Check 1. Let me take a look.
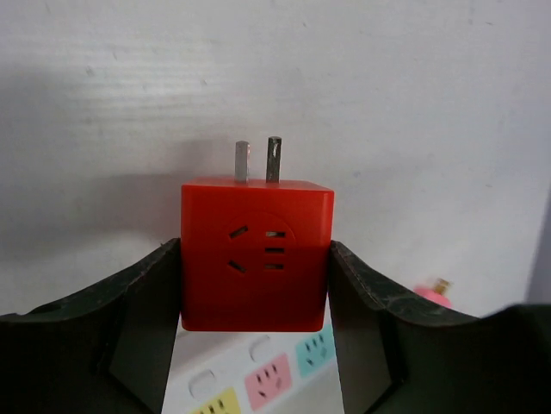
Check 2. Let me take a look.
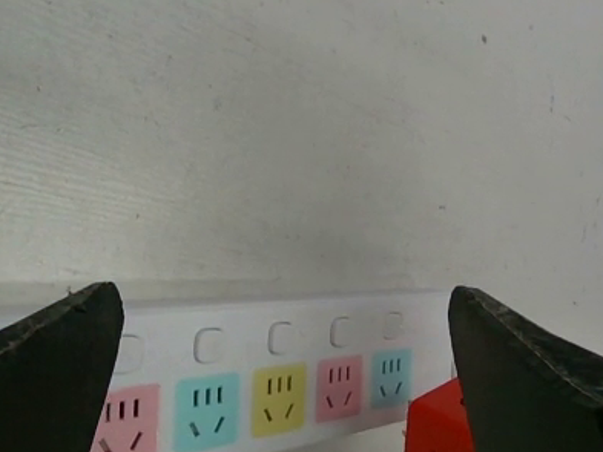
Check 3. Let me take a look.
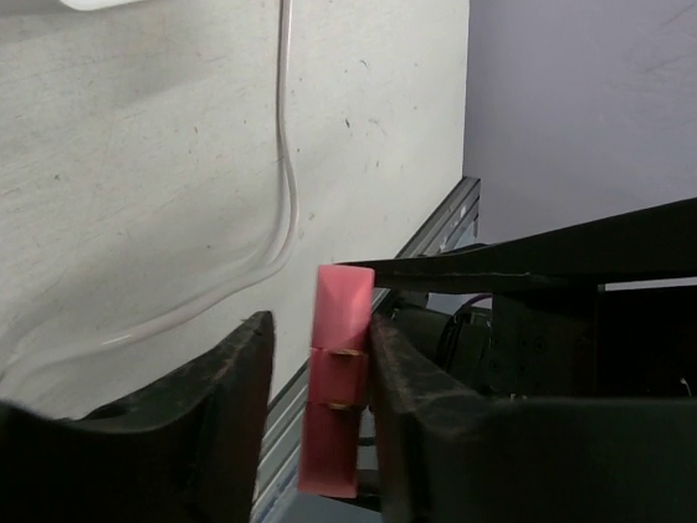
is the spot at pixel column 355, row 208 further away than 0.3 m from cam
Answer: Yes
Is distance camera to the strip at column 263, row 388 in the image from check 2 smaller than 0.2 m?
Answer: No
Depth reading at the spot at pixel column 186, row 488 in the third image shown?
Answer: 0.068 m
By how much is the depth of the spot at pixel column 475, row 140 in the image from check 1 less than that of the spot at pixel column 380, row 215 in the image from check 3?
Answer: 0.086 m
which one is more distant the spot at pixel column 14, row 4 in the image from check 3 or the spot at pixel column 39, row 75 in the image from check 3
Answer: The spot at pixel column 39, row 75 in the image from check 3
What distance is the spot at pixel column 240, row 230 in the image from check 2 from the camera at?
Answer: 0.323 m
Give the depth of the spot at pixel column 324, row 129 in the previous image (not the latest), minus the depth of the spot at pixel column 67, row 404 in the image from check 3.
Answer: 0.165 m
